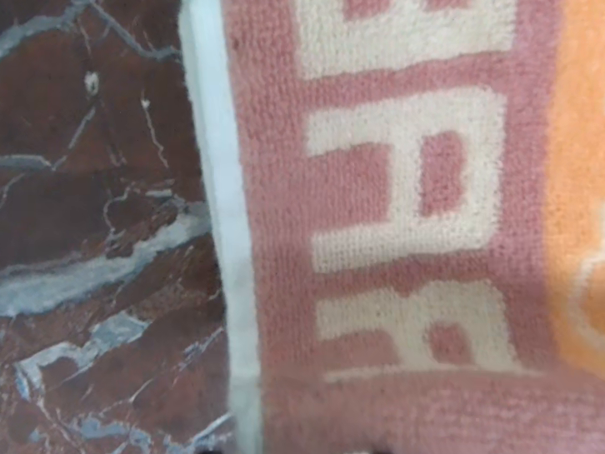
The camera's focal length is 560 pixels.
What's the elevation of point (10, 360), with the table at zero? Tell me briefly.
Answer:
It's 0.0 cm up.
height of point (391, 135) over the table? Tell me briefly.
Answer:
Its height is 2.0 cm.
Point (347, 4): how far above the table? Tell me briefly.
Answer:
It's 2.7 cm up.
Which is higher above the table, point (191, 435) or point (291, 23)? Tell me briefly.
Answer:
Point (291, 23) is higher.
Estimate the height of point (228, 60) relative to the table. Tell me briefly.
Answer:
It's 2.7 cm up.
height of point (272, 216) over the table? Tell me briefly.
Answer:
It's 2.0 cm up.
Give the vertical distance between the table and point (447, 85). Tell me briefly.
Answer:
Its height is 2.2 cm.
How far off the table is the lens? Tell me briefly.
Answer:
The camera is at 13.4 cm.
